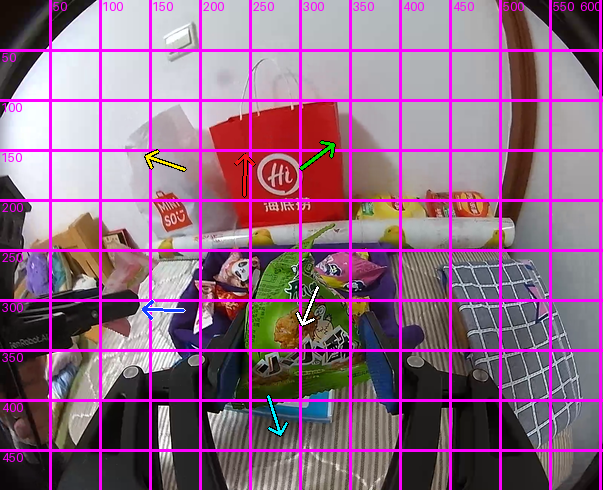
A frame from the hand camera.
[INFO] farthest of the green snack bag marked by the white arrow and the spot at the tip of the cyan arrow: the spot at the tip of the cyan arrow
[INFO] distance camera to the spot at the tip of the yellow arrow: 34 centimeters
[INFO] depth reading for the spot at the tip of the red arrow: 38 centimeters
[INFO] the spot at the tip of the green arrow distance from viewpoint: 36 centimeters
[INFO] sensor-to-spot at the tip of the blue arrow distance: 40 centimeters
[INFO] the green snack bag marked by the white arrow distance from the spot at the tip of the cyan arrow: 23 centimeters
